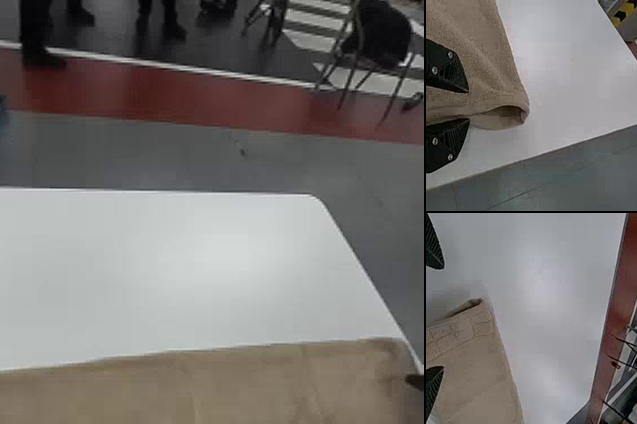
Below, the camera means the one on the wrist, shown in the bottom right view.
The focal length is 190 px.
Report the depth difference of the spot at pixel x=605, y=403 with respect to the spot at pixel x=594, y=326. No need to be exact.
420 centimeters.
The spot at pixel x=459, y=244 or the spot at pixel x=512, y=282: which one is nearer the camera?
The spot at pixel x=459, y=244.
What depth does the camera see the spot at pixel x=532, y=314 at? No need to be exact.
39 centimeters.
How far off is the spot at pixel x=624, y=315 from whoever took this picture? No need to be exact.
308 centimeters.
